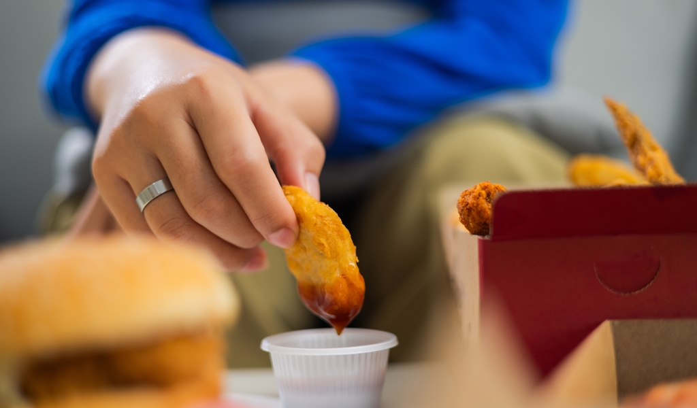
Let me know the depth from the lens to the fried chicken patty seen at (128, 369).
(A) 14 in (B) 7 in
A
